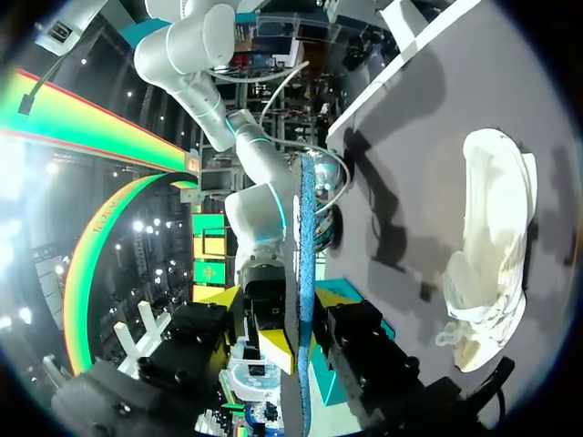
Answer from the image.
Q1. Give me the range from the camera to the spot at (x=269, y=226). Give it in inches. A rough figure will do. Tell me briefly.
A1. The distance from the camera to the spot at (x=269, y=226) is 14 inches.

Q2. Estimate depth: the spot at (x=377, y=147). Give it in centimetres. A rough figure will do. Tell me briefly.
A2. The spot at (x=377, y=147) sits 45 centimetres from the camera.

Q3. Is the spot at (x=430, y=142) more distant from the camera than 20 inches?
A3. no

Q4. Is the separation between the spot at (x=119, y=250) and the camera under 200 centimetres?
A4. no

